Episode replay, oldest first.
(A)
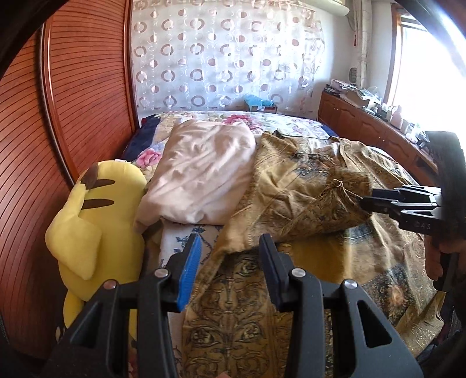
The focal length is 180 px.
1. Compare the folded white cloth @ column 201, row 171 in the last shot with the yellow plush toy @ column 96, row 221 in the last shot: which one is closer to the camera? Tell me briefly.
The folded white cloth is nearer.
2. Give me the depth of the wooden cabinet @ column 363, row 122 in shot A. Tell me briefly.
Depth: 1314 mm.
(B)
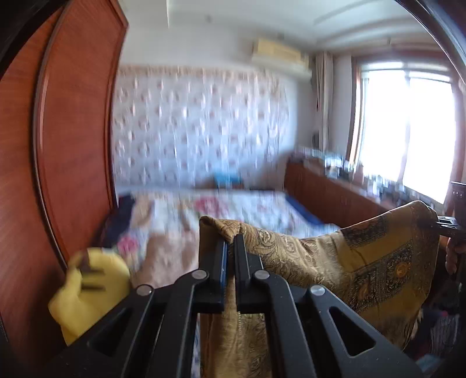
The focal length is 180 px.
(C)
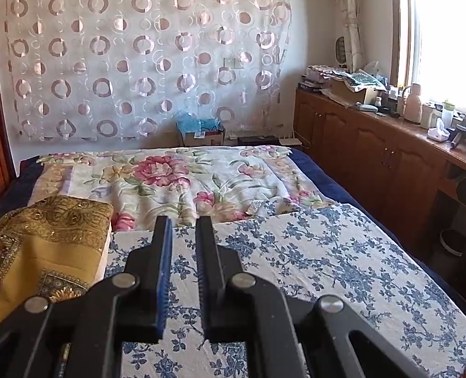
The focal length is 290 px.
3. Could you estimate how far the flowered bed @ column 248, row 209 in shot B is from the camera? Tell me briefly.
The camera is 1391 mm from the flowered bed @ column 248, row 209 in shot B.
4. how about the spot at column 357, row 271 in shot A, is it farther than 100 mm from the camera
Yes
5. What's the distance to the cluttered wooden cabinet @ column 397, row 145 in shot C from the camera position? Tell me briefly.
That's 1426 mm.
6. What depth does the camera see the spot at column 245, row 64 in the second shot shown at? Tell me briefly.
It's roughly 1844 mm from the lens.
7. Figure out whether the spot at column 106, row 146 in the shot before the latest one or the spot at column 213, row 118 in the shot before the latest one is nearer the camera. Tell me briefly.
Going with the spot at column 106, row 146 in the shot before the latest one.
